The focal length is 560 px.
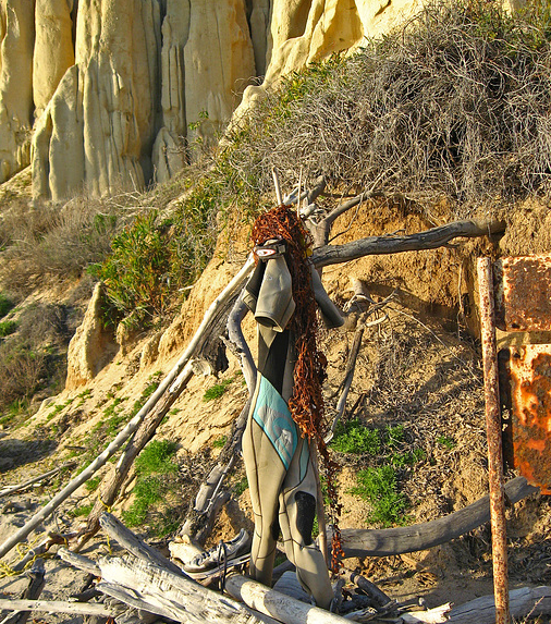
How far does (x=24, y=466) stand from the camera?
24.2 feet

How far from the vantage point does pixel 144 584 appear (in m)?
3.21

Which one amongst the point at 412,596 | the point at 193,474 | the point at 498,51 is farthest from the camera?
the point at 498,51

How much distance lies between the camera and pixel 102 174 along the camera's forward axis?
1761 cm

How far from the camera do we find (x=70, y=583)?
4794 mm

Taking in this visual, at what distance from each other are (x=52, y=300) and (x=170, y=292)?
12.1 feet

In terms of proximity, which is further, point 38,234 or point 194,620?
point 38,234

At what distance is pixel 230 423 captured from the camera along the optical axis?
602 centimetres

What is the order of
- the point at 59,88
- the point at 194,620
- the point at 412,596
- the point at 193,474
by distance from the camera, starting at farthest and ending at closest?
the point at 59,88
the point at 193,474
the point at 412,596
the point at 194,620

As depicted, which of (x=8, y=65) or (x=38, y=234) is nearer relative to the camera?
(x=38, y=234)

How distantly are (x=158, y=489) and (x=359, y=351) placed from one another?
2.61 metres

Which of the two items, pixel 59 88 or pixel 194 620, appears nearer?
pixel 194 620

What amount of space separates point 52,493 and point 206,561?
12.1ft

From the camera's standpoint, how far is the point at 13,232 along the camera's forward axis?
14.0m

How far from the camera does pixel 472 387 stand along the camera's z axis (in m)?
5.89

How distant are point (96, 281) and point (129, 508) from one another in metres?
6.72

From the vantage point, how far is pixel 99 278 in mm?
10782

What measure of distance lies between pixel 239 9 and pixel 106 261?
13.1m

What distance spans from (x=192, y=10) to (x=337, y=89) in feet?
45.3

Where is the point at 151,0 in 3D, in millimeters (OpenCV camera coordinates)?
(-4213, -10625, 19182)

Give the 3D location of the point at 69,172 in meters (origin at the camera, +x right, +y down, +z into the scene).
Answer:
(-6.46, -4.36, 17.66)

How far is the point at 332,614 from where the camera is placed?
2752 mm

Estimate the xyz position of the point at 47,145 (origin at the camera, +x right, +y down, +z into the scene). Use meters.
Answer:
(-7.30, -5.34, 18.08)
